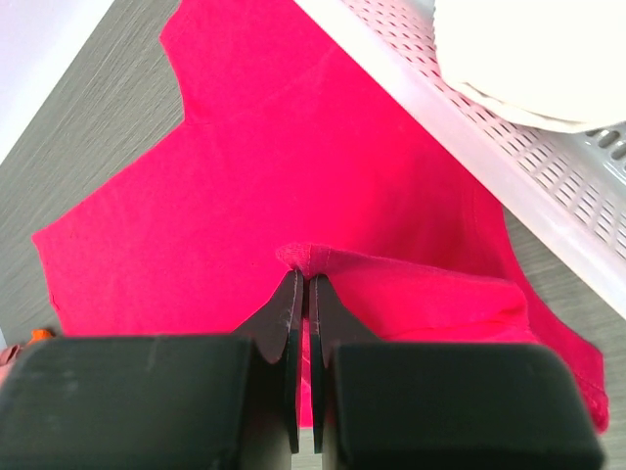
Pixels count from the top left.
### What's the range from the camera to pixel (391, 45)? (Unit: metres)
Around 0.177m.

### depth from camera for pixel (514, 26)
(Unit: metres)
Maybe 0.191m.

### Next, the distance between pixel (249, 76) and pixel (512, 57). (Unit: metres)
Approximately 0.221m.

### Verify: pixel (512, 57) has smaller depth from the camera than pixel (249, 76). (yes/no)
yes

### Pixel (121, 266) vs pixel (176, 128): is the first one nearer the camera? (yes/no)
no

### Depth reading at pixel (264, 341)? (Unit: metres)
It's 0.080m away.

